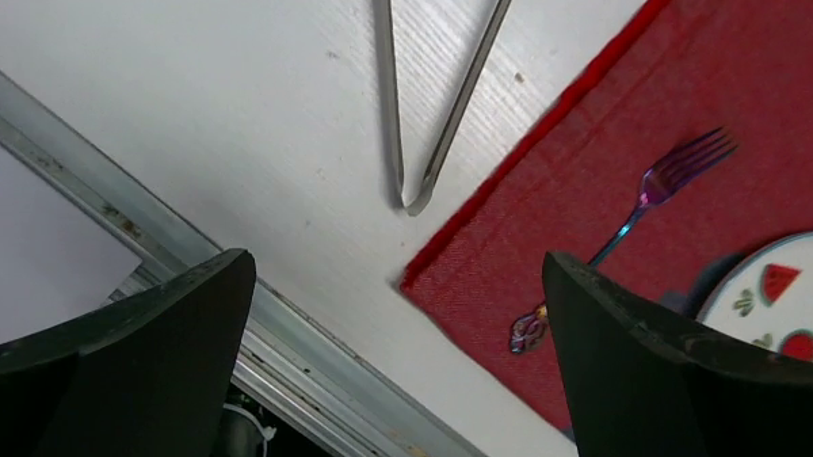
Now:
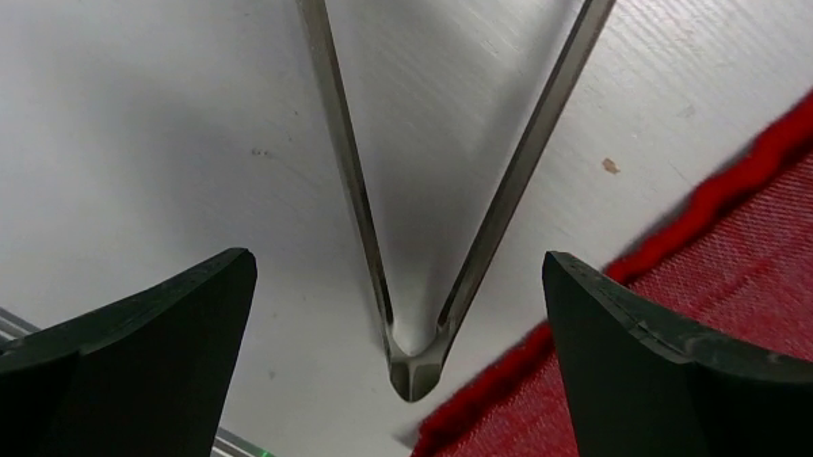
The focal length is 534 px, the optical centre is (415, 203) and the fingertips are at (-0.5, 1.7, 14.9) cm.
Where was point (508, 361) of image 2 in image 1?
[467, 207]
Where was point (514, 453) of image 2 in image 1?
[471, 272]
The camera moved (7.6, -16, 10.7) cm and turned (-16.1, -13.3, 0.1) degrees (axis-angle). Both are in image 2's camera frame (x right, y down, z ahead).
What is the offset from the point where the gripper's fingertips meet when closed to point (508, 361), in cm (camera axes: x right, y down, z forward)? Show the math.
In image 1: (467, 207)
Lens distortion: small
Corrected for the turn = (467, 207) rotated by (16.1, 13.3, -0.1) degrees = (603, 48)
Shift in y = 48 − 361 = -313 px
Pixels from centre = 48 − 203 = -155 px
Depth = (focal length × move down − pixels from centre × move ahead) / shift = (534 × (-16) − (-155) × 10.7) / (-313) = (-8544 − (-1658.5)) / (-313) = -6885.5 / (-313) = 22.0 cm
Right of the camera = (x − centre x) × depth / focal length = (508 − 415) × 22.0 / 534 = 3.8 cm
Down from the camera = (y − centre y) × depth / focal length = (361 − 203) × 22.0 / 534 = 6.5 cm
From the fingertips = (right, down, depth) − fingertips = (3.8, 6.5, 22.0) − (-0.5, 1.7, 14.9) = (4.3, 4.8, 7.1) cm
Is that point where the fingertips would close? no
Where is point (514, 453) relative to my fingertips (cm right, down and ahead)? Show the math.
In image 1: (471, 272)
Lens distortion: small
Corrected for the turn = (471, 272) rotated by (16.1, 13.3, -0.1) degrees = (603, 120)
Shift in y = 120 − 453 = -333 px
Pixels from centre = 120 − 203 = -83 px
Depth = (focal length × move down − pixels from centre × move ahead) / shift = (534 × (-16) − (-83) × 10.7) / (-333) = (-8544 − (-888.1)) / (-333) = -7655.9 / (-333) = 23.0 cm
Right of the camera = (x − centre x) × depth / focal length = (514 − 415) × 23.0 / 534 = 4.3 cm
Down from the camera = (y − centre y) × depth / focal length = (453 − 203) × 23.0 / 534 = 10.8 cm
From the fingertips = (right, down, depth) − fingertips = (4.3, 10.8, 23.0) − (-0.5, 1.7, 14.9) = (4.8, 9.1, 8.1) cm
Is that point where the fingertips would close? no
